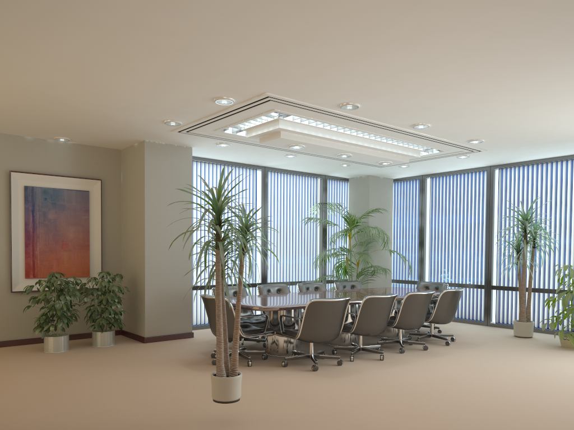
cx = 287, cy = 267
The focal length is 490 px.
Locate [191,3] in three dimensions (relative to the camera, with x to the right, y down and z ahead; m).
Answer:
(-0.63, -1.75, 3.28)

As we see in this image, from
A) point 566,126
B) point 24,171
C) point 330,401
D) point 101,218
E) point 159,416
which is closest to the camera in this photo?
point 159,416

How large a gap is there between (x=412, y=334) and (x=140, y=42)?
5.83 meters

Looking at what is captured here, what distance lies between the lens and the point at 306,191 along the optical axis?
10.4 m

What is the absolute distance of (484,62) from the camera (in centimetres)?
427

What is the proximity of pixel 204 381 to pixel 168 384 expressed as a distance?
39cm

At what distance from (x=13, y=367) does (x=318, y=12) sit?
16.9 ft

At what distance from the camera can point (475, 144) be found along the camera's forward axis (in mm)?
7503

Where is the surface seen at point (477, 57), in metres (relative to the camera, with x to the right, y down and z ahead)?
(1.60, -1.77, 4.15)

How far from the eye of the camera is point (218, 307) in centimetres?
387

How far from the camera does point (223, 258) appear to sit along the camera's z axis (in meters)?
3.51

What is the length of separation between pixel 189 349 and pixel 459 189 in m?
6.29

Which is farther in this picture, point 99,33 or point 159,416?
point 159,416

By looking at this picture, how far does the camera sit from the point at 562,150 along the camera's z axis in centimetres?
787

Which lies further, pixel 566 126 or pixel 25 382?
pixel 566 126

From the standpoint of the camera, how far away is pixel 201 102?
5.46 m

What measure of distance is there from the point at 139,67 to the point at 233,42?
41.5 inches

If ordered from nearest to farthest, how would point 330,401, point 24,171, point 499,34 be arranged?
point 499,34 < point 330,401 < point 24,171

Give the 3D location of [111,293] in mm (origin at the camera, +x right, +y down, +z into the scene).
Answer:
(-2592, 379, 7315)

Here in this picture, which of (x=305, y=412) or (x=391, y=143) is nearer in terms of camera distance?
(x=305, y=412)

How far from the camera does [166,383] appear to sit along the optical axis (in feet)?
17.1

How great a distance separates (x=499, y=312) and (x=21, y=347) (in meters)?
8.19

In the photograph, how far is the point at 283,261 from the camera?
1014cm
